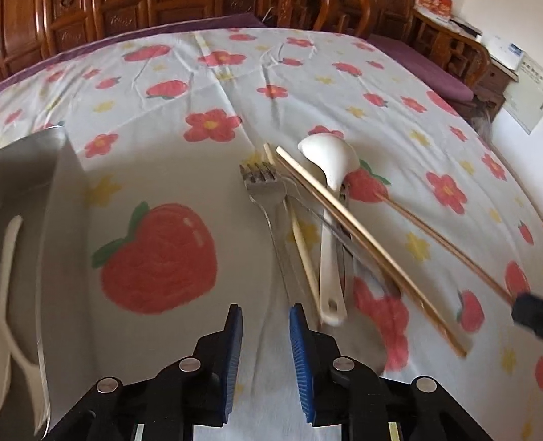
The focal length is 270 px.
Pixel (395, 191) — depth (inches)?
8.7 inches
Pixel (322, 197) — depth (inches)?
7.5 inches
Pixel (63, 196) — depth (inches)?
5.1 inches
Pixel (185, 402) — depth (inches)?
2.4 inches
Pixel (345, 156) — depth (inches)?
8.0 inches
